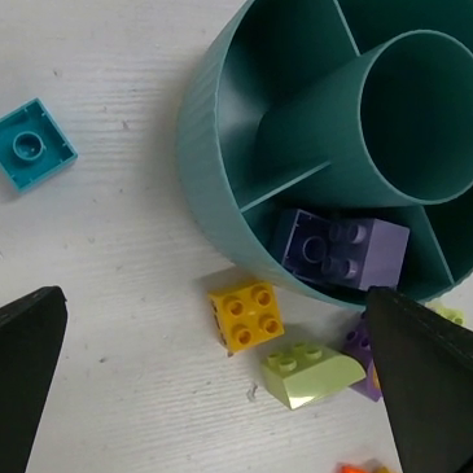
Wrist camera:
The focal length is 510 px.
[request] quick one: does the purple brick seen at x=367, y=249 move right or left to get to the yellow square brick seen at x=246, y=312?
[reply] Left
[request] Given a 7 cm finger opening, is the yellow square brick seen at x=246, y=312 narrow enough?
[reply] Yes
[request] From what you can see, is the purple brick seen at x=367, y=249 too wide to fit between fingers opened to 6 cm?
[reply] No
